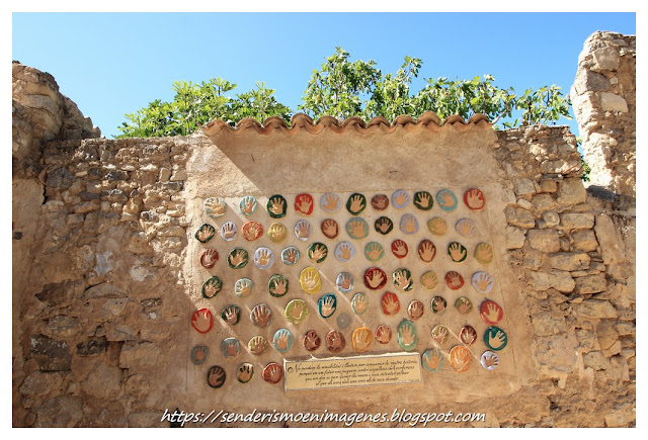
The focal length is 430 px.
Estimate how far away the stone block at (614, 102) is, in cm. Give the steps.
Edge pixels: (600, 101), (627, 103)
True span ≈ 26.9 cm
Span in the image = √((627 − 600)² + (103 − 101)²) = 27 px
Depth = focal length × true span ÷ span in the image = 430 × 26.9 ÷ 27 = 428.4 cm
